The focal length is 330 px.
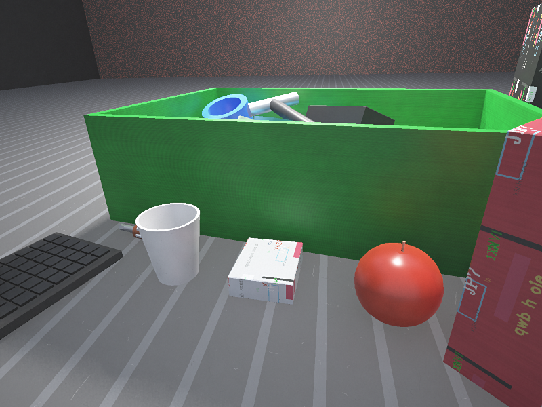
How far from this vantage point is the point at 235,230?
1.517 feet

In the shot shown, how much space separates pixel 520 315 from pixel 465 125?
0.54 metres

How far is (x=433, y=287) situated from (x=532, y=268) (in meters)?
0.09

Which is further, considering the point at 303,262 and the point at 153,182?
the point at 153,182

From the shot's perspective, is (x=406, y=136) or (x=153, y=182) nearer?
(x=406, y=136)

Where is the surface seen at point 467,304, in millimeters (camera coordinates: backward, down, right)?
(-246, 76, 149)

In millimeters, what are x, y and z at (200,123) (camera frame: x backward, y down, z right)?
(-411, -101, -90)

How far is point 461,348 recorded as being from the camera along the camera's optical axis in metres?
0.26

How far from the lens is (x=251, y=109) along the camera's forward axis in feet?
2.17

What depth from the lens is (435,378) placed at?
0.870ft

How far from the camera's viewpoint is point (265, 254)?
15.27 inches

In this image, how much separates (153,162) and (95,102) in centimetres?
185.5

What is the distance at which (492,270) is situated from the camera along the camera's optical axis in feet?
0.74

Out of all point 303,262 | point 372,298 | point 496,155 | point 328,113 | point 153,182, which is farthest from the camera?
point 328,113

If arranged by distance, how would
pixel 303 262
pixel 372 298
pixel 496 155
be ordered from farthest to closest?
pixel 303 262, pixel 496 155, pixel 372 298

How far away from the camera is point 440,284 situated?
289 mm

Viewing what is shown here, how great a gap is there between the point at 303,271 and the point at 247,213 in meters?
0.11

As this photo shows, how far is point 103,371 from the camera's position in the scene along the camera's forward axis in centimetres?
27.9

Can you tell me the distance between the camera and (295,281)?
35.3 cm

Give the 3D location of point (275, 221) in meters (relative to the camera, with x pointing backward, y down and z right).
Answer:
(-0.434, 0.024, 0.006)

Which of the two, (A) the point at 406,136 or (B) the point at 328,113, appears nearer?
(A) the point at 406,136

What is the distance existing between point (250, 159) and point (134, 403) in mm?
274

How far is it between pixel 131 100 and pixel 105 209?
1.69m
